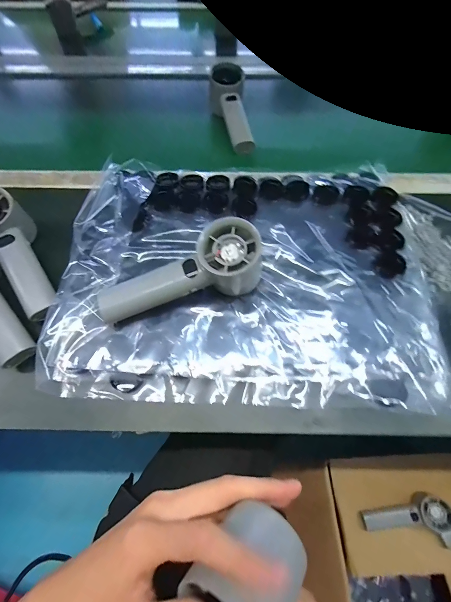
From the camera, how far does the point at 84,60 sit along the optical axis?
74.8 cm

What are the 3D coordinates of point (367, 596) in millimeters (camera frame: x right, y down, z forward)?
(284, 589, 559)

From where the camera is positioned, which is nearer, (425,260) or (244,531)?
(244,531)

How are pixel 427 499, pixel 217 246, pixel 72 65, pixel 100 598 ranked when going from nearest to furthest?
pixel 100 598 < pixel 217 246 < pixel 427 499 < pixel 72 65

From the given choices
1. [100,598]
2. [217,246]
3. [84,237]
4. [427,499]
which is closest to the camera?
[100,598]

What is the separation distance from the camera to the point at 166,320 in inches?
11.02

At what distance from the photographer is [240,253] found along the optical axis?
0.26 m

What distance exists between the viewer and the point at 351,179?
0.36 metres

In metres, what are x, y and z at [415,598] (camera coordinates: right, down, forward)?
(0.381, 0.597, 0.562)

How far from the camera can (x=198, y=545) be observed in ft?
0.48

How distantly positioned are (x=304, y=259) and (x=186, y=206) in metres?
0.16

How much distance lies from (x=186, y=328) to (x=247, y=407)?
95 millimetres

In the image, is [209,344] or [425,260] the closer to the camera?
[209,344]

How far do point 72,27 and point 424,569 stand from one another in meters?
1.40

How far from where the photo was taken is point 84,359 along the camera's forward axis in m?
0.26

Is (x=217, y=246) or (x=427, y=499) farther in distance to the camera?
(x=427, y=499)

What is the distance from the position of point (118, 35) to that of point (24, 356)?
940 mm

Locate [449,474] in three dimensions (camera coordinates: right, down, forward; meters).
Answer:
(0.479, 0.371, 0.598)

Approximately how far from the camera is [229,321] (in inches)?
10.96

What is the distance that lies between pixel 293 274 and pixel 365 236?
101mm

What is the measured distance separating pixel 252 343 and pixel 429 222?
0.29 metres

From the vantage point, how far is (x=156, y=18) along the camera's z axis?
972 millimetres

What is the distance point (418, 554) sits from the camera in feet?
1.84
